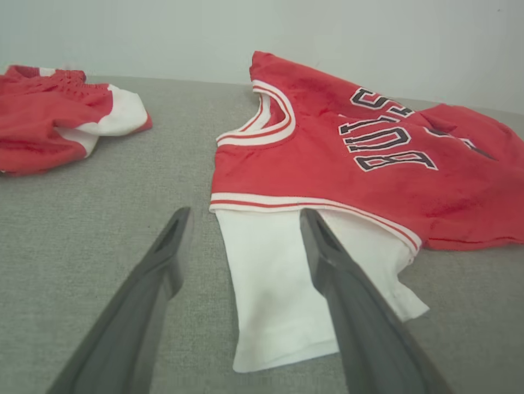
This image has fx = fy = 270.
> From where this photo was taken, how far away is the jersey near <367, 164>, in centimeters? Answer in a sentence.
In camera coordinates, the jersey near <367, 164> has a depth of 26.4 centimeters.
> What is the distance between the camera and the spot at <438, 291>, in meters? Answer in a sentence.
In this image, the depth of the spot at <438, 291> is roughly 0.192 meters.
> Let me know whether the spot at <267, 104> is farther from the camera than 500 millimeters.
no
